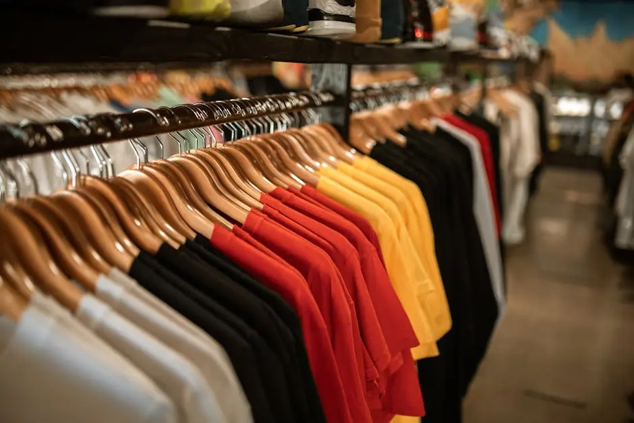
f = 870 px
Prompt: Please report the distance between the lens and the yellow shirt at 390,263. Reply in plain English.
Response: Roughly 1.93 meters from the viewpoint.

Prompt: What's the length of the vector from the white garment in background at 482,212 to the wooden hanger at 171,200? Reply in plain English.
Response: 1.30 meters or so.

Prompt: Estimate the distance between the camera and the hanging t-shirt at 382,307. Reply in plain English.
Response: 1.82 meters from the camera.

Prompt: the depth at the black garment in background at 496,168? Reply in plain English.
Response: About 3.20 meters from the camera.

Prompt: Say the depth of the white garment in background at 482,212. Reply in plain English.
Response: About 2.68 meters.

Prompt: How big is the depth gap between point 458,259 and point 40,329? Reply in plain English.
Response: About 0.98 meters further away.

